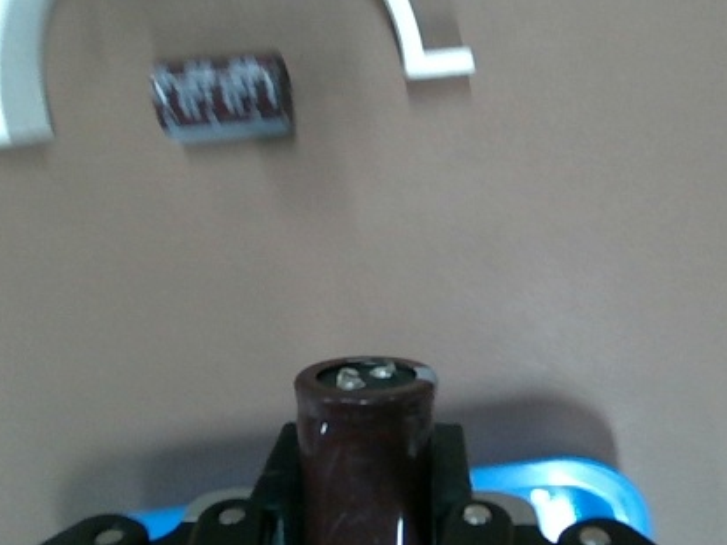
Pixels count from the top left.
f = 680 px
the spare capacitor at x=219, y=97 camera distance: 10 inches
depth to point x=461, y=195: 11 inches
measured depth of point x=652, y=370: 12 inches
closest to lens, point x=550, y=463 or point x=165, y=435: point x=550, y=463
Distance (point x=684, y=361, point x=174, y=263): 9 inches
